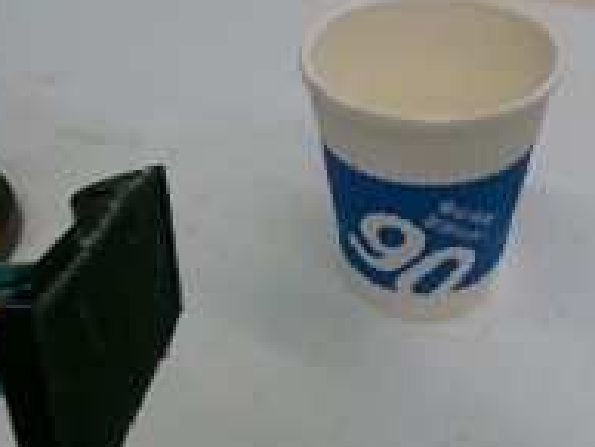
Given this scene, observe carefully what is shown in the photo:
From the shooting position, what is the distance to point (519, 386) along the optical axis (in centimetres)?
21.1

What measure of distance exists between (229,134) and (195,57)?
0.287ft

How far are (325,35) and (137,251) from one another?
13.7cm

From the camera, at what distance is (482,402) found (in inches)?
8.19

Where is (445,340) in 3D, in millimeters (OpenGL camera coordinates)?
(52, -41, -228)

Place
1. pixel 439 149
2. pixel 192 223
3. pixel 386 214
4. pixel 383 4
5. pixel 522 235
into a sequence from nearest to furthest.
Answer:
pixel 439 149 < pixel 386 214 < pixel 383 4 < pixel 522 235 < pixel 192 223

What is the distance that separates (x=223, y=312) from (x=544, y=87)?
13.7cm

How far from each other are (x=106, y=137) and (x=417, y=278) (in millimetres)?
192

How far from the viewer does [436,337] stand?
0.230m

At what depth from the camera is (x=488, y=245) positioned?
0.698 ft

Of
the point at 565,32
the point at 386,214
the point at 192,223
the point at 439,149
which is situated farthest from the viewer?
the point at 565,32

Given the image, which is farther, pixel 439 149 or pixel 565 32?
pixel 565 32

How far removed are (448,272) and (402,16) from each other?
8.8 centimetres

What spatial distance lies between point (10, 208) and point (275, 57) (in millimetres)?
175

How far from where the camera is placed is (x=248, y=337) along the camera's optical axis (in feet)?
0.781

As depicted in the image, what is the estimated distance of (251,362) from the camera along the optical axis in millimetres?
230

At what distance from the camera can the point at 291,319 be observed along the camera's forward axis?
0.243 meters

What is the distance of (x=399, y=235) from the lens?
204 mm

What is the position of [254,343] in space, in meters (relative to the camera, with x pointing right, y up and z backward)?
(-0.014, -0.042, -0.236)

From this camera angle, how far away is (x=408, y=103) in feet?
0.791

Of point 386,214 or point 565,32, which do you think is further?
point 565,32

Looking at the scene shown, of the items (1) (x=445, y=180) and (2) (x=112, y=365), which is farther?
(1) (x=445, y=180)

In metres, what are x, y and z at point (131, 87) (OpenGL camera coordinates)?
(-0.090, 0.074, -0.380)
